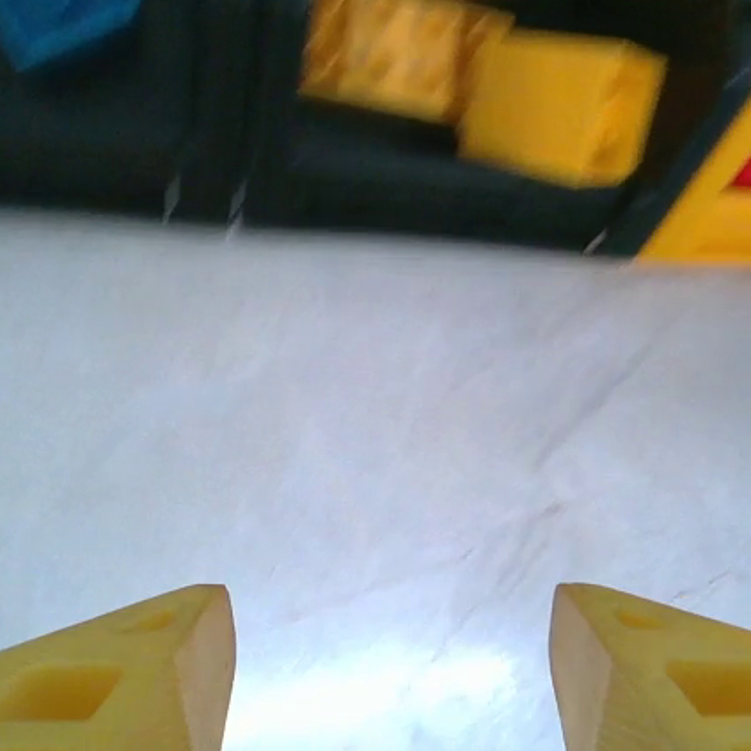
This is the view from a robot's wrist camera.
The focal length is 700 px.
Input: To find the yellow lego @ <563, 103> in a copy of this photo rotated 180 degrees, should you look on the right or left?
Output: left
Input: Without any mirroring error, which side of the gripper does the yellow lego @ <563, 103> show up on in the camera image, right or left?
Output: right
